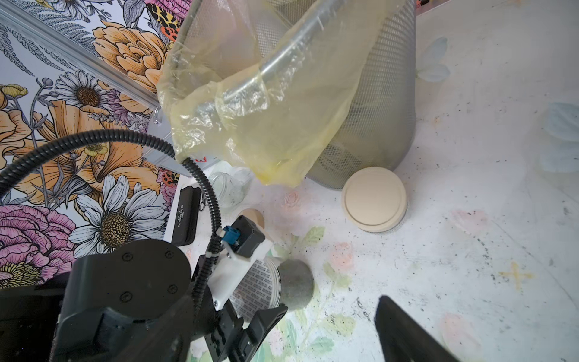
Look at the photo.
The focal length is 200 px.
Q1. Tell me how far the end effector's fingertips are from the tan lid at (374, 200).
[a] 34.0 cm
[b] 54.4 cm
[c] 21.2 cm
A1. [c] 21.2 cm

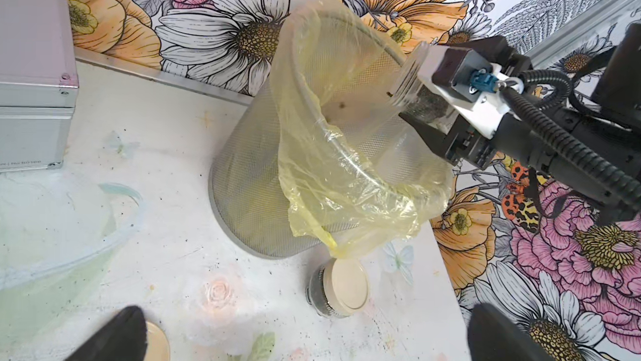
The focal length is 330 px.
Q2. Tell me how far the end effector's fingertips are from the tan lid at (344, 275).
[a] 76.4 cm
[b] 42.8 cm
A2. [b] 42.8 cm

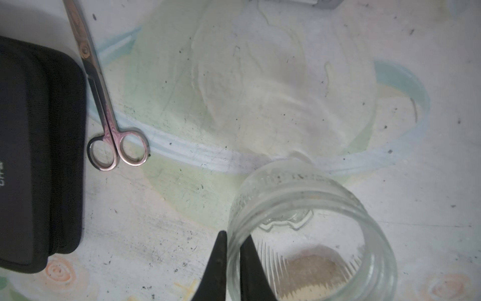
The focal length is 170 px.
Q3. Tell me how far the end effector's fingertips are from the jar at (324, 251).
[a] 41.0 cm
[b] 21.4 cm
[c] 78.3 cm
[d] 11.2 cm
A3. [d] 11.2 cm

